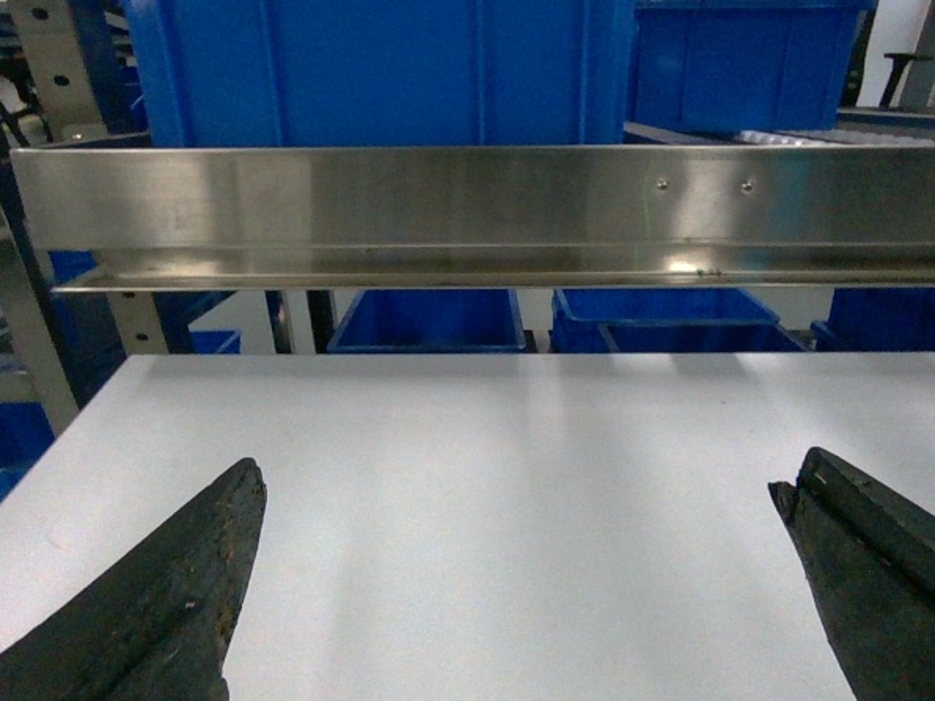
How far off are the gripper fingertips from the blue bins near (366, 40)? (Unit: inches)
Approximately 15.0 in.
